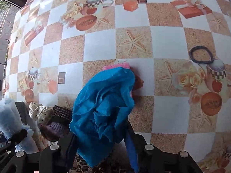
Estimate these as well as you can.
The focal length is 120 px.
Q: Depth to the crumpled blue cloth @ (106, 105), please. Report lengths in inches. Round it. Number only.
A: 4
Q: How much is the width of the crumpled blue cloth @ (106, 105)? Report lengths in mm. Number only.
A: 49
